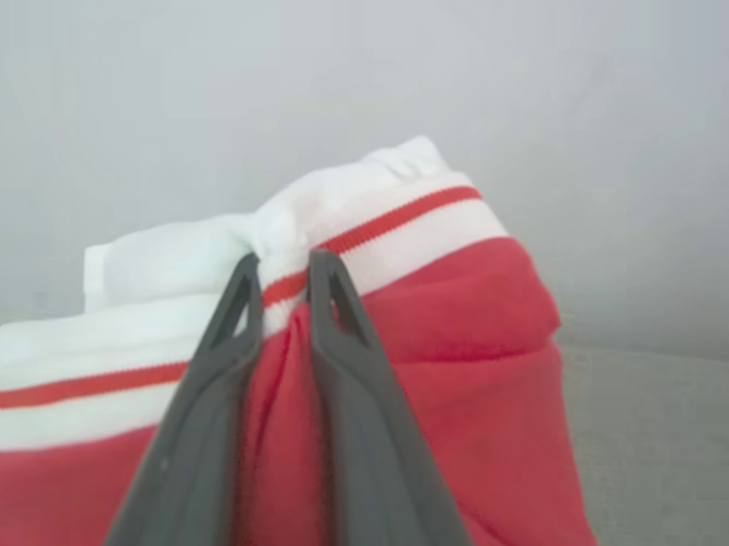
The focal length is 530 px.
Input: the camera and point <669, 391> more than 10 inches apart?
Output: Yes.
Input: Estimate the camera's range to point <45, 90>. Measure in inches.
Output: Roughly 15.8 inches.
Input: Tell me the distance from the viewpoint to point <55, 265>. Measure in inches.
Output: Roughly 20.8 inches.
